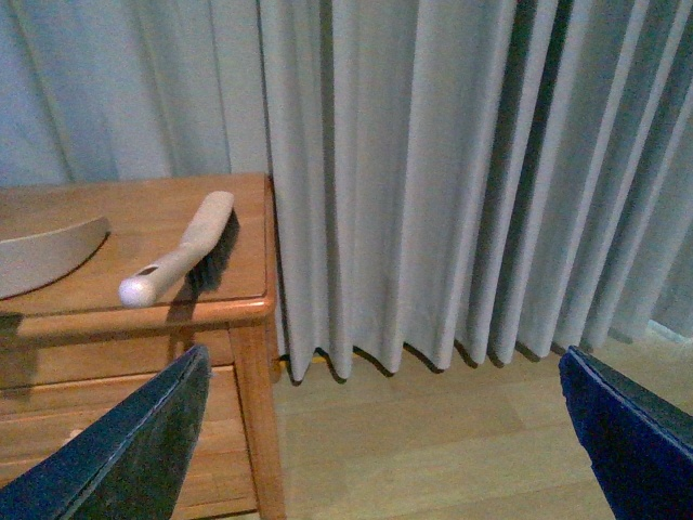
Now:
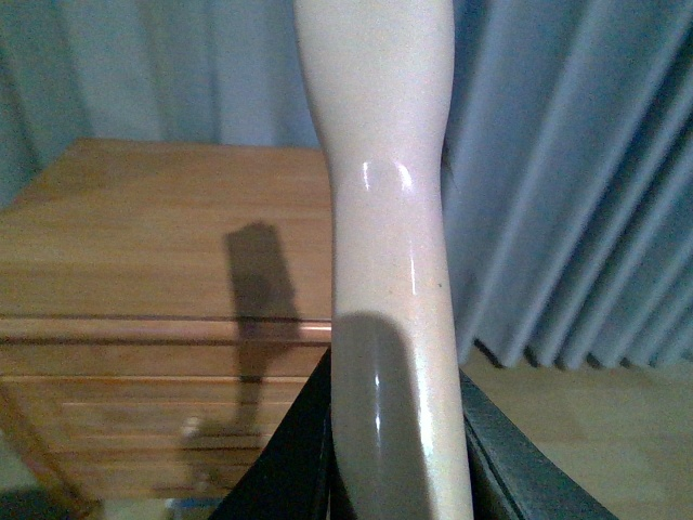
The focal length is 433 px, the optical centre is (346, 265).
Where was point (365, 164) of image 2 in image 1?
moved
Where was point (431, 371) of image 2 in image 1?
moved
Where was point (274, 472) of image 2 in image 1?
on the gripper
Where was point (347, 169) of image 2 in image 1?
moved
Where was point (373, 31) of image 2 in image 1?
out of view
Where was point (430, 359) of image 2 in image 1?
moved
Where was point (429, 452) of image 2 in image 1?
moved
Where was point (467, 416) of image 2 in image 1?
on the gripper
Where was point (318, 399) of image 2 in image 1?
on the gripper
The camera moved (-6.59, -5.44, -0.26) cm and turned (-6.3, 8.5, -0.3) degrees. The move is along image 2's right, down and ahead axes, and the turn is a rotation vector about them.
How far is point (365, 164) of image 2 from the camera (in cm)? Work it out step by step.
In image 1: it moved, so can't triangulate
Estimated depth ≈ 8.4 cm
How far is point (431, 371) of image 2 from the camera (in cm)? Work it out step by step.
In image 1: it moved, so can't triangulate
Estimated depth ≈ 7.2 cm
